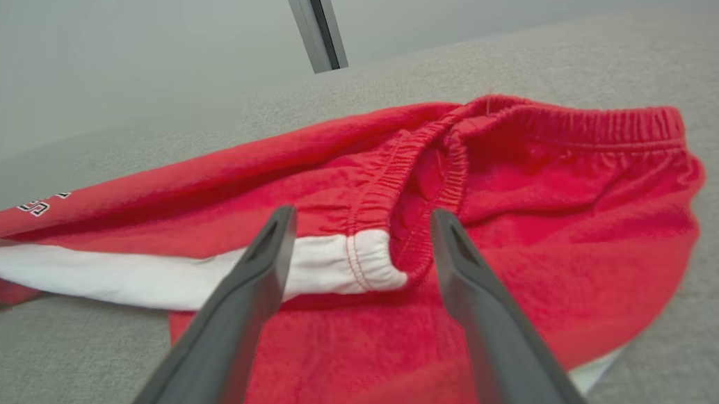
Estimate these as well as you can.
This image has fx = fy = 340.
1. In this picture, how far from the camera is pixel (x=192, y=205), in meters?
0.196
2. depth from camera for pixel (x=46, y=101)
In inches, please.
29.0
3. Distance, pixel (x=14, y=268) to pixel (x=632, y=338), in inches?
11.4
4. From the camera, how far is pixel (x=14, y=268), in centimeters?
18.3
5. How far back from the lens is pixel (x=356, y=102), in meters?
0.280
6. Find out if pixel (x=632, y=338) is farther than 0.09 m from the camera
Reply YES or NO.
YES
